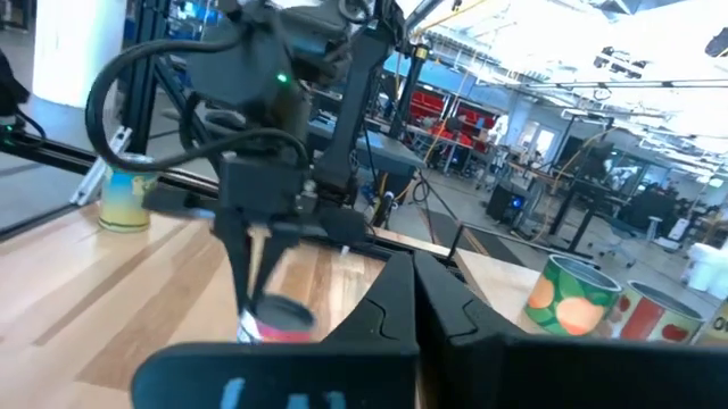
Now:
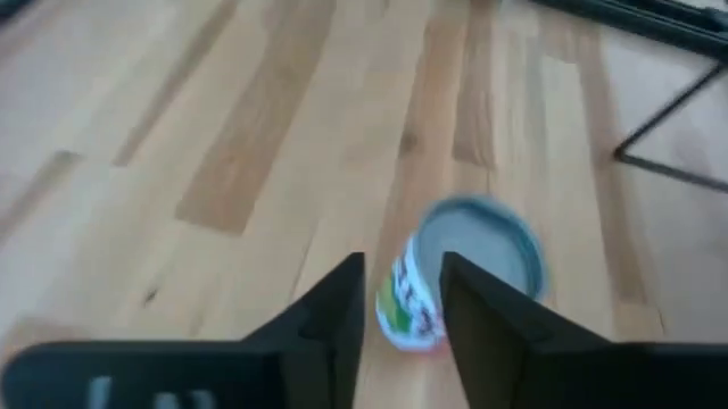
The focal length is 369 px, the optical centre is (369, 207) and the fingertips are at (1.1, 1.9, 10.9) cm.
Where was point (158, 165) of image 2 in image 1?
[71, 345]
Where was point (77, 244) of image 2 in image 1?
out of view
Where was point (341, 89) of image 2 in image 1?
[224, 298]
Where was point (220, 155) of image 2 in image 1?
[123, 338]
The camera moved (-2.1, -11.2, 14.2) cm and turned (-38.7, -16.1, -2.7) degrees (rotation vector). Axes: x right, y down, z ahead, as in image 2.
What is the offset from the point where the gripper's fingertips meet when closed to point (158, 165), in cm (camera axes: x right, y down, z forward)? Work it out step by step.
In image 1: (71, 345)
Lens distortion: small
With the camera's turn undone = (71, 345) rotated by (38.7, 16.1, 2.7) degrees = (216, 73)
Disparity in y = 73 − 165 = -92 px
Pixels from centre = 73 − 207 = -134 px
Depth = (focal length × move down − pixels from centre × move ahead) / disparity = (369 × (-11.2) − (-134) × 14.2) / (-92) = (-4132.8 − (-1902.8)) / (-92) = -2230 / (-92) = 24.2 cm
Right of the camera ≈ -14.0 cm
Down from the camera ≈ -2.8 cm
Offset = (right, down, depth) − fingertips = (-14.0, -2.8, 24.2) − (1.1, 1.9, 10.9) = (-15.1, -4.7, 13.3) cm
Between the fingers? no
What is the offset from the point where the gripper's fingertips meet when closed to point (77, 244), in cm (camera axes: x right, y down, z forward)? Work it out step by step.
In image 1: out of view, so can't triangulate
Depth by eye ≈ 21.5 cm
Right of the camera ≈ -17.3 cm
Down from the camera ≈ 2.2 cm
Offset = (right, down, depth) − fingertips = (-17.3, 2.2, 21.5) − (1.1, 1.9, 10.9) = (-18.4, 0.3, 10.6) cm
Between the fingers? no
